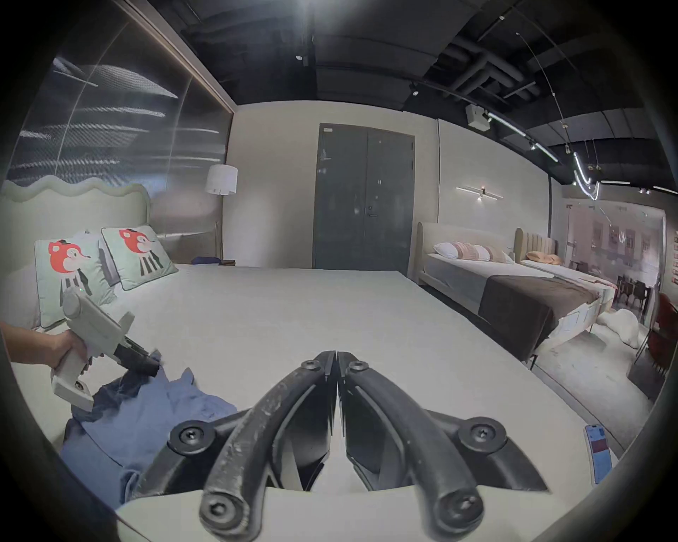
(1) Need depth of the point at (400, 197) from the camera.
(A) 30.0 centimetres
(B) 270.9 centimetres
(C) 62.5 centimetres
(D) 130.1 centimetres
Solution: B
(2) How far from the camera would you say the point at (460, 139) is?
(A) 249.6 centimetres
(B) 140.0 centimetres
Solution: A
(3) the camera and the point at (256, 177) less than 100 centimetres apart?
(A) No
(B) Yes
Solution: A
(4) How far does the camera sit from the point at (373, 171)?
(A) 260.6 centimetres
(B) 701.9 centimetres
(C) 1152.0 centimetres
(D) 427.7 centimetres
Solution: A
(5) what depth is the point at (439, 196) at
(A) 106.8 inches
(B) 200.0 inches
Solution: A
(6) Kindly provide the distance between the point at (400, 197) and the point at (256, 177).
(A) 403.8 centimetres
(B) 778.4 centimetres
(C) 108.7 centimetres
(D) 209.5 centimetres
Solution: D
